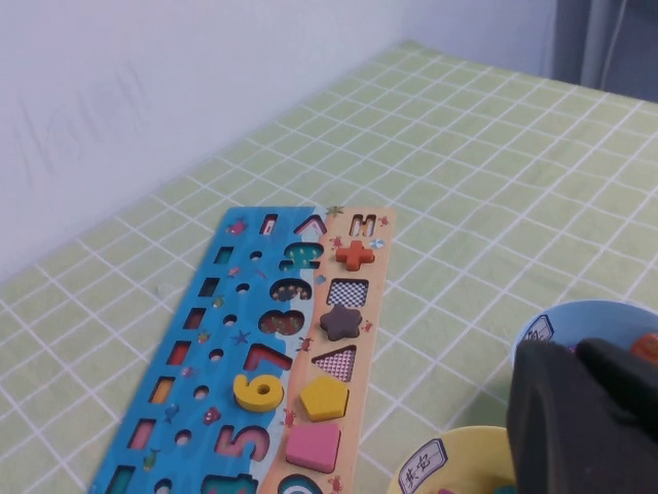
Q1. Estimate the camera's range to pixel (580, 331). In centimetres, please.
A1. 45.1 cm.

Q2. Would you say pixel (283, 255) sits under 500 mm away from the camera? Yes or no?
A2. No.

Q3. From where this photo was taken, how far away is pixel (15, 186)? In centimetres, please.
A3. 62.8 cm.

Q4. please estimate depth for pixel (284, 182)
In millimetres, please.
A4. 742 mm.

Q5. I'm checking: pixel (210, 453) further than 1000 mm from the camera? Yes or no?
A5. No.

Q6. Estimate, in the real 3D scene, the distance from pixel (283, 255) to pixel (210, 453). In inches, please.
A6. 8.9 in.

